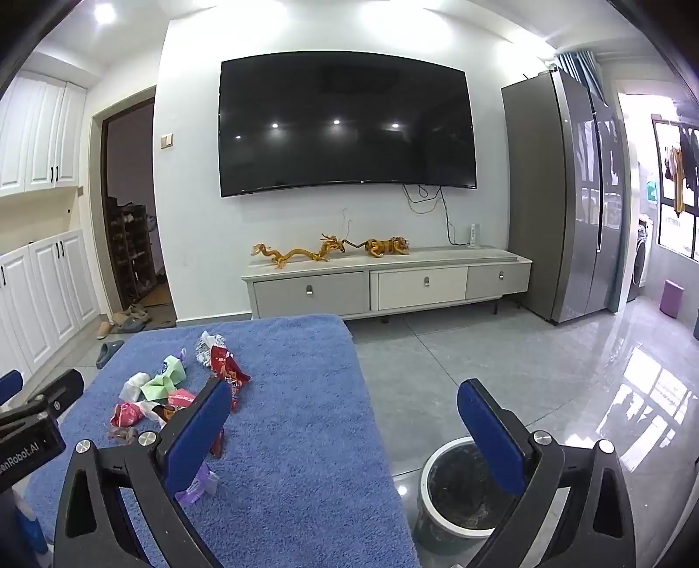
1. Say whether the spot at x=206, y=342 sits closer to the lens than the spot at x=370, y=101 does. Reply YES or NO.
YES
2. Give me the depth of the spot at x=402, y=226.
about 161 centimetres
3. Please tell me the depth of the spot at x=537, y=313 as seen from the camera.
about 156 centimetres
